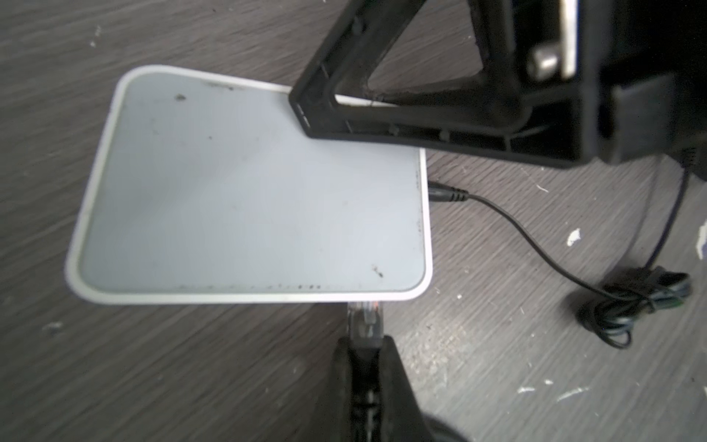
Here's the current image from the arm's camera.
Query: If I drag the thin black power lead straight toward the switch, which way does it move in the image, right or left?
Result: Left.
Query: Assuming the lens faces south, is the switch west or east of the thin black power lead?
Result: East.
